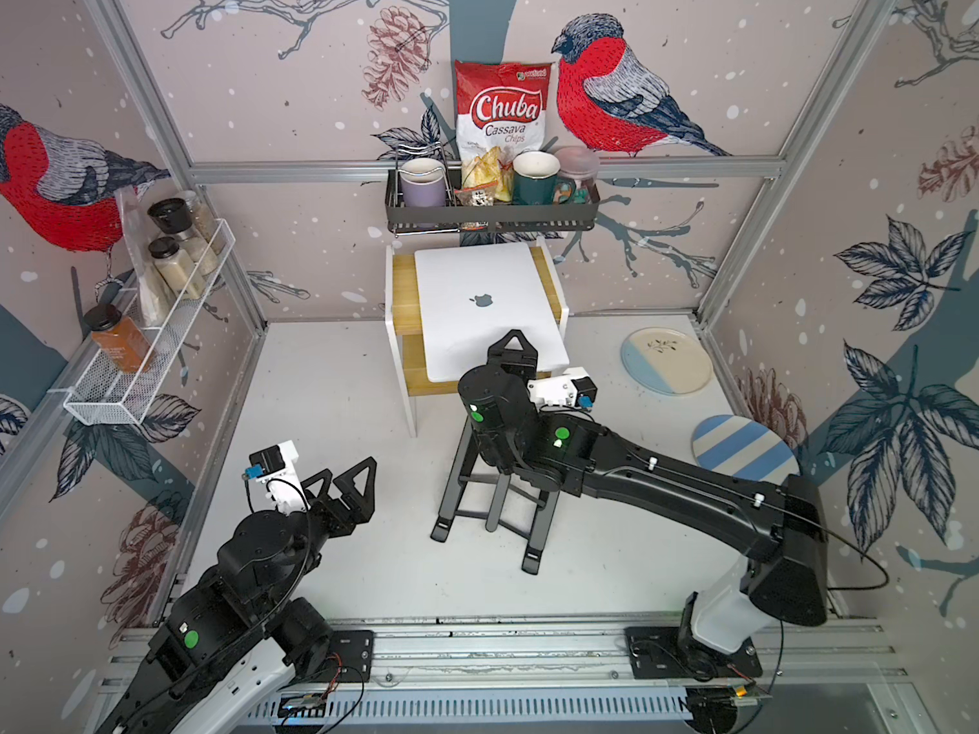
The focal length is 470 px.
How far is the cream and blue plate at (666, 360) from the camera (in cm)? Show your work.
Actual size ≈ 21.7 cm
Edge pixels: (620, 360), (711, 360)
Apparent size = 711 − 620 = 91 px
Distance = focal length × actual size / apparent size = 470 × 21.7 / 91 = 112.1 cm
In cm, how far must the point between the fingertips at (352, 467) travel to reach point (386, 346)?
20.2
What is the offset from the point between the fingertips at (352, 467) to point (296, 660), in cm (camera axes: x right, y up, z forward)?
-6.4, -24.8, -4.8
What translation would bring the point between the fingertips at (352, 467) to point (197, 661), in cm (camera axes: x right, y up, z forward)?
-9.9, -13.4, -22.5
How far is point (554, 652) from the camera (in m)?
0.756
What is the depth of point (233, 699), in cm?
58.2
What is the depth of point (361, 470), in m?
0.622
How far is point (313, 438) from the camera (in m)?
1.010
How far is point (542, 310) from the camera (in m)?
0.783
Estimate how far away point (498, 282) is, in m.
0.813
